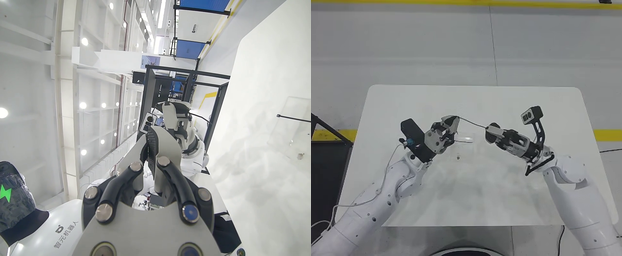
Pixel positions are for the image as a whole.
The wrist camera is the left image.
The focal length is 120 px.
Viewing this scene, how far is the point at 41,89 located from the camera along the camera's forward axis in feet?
7.778

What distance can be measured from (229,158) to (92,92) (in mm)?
3924

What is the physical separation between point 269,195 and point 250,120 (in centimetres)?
19.9

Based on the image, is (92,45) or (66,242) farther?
(92,45)

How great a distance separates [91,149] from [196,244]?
4.414m

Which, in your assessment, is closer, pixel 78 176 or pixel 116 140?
pixel 78 176

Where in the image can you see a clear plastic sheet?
(291, 138)

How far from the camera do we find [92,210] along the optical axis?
0.062 metres

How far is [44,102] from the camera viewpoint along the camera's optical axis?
97.98 inches

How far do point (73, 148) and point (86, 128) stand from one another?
0.811 metres

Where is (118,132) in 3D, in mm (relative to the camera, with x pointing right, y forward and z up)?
(-1473, 5112, -278)

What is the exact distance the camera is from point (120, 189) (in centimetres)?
6.9

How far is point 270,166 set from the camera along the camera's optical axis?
24.0 cm

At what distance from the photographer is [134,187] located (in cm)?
8.0

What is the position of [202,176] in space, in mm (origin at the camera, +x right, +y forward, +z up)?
(891, 2103, -908)

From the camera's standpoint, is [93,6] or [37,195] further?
[93,6]

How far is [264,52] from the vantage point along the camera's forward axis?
12.08 inches

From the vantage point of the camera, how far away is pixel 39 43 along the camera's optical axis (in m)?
2.169
